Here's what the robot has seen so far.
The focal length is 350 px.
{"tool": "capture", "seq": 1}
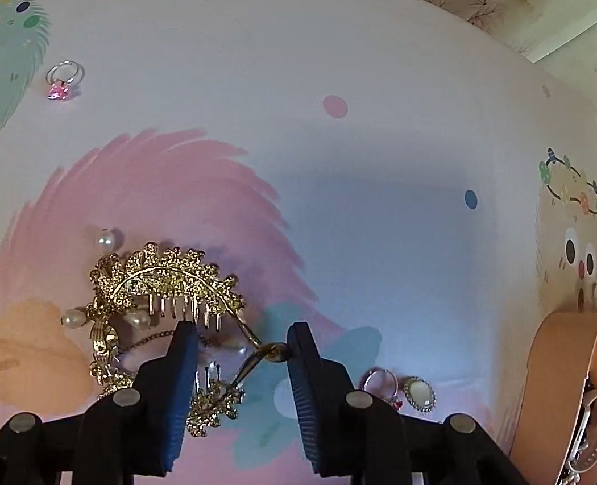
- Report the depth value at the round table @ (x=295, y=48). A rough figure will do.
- 156 mm
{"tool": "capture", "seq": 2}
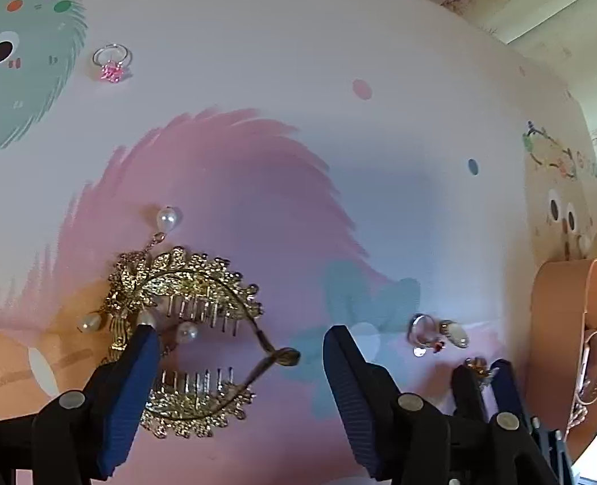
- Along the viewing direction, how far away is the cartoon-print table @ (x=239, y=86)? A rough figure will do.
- 148 mm
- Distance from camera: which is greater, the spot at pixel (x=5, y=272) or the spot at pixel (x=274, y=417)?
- the spot at pixel (x=274, y=417)
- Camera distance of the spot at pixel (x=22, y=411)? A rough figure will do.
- 96 mm
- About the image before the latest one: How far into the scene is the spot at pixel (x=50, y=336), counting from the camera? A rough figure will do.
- 108 mm
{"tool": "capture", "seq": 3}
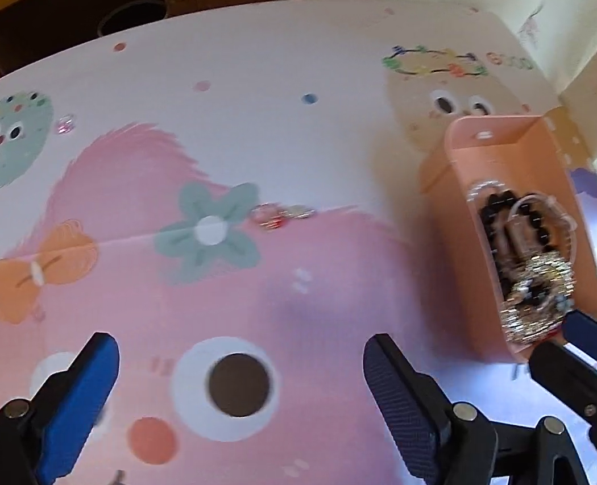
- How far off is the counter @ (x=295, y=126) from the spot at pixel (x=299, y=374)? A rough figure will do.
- 180 mm
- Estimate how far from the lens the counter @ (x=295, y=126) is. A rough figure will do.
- 262 mm
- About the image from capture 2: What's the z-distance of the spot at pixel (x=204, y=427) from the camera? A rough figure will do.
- 121 mm
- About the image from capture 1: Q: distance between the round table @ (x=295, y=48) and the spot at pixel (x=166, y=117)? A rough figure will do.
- 75 mm
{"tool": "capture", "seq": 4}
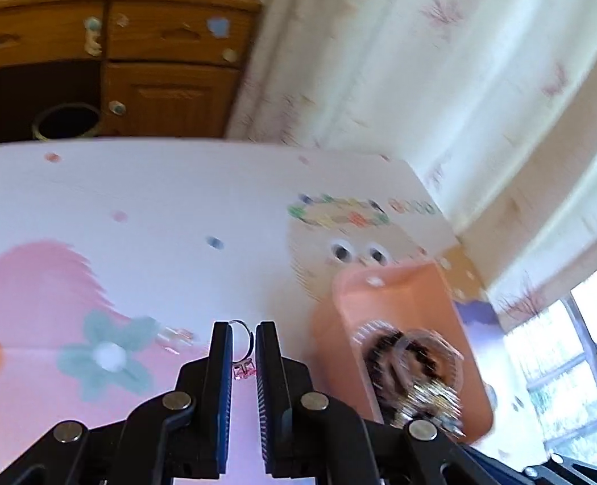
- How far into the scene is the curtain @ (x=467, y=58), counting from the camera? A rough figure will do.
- 394 mm
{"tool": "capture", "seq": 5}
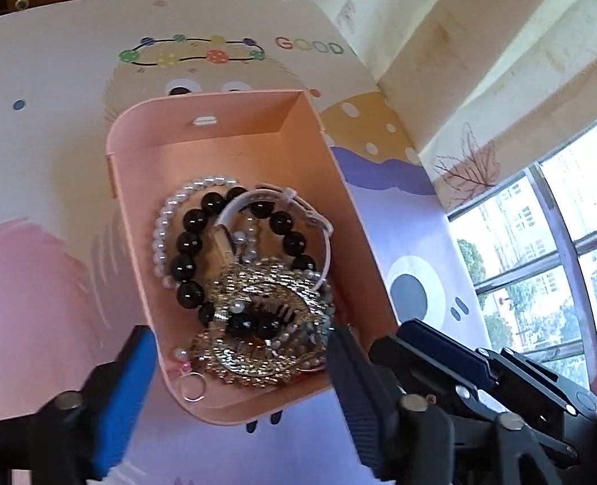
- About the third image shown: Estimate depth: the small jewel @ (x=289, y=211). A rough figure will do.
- 241 mm
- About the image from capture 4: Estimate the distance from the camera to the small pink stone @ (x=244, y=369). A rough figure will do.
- 247 mm
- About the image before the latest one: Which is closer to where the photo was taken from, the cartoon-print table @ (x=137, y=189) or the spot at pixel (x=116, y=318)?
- the spot at pixel (x=116, y=318)
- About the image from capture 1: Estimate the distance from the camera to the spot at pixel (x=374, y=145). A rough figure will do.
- 161 mm
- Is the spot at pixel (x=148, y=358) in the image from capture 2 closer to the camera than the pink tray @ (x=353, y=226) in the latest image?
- yes
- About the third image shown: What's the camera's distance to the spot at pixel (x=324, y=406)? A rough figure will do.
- 206 mm
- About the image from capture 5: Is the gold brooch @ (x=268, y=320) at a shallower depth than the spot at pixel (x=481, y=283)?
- yes
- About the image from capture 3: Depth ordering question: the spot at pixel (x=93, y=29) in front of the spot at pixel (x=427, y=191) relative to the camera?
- no
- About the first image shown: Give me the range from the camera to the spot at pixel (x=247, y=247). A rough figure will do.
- 136 mm
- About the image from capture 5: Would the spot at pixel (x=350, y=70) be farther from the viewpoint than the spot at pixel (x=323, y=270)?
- yes
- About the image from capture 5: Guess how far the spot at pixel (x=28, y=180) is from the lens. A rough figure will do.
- 171 mm
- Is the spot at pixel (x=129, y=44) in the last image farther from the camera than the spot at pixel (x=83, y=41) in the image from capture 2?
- yes
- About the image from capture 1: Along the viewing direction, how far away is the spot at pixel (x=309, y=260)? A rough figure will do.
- 144 mm
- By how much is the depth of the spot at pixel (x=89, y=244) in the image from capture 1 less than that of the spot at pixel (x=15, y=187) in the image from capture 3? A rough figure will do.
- 107 mm
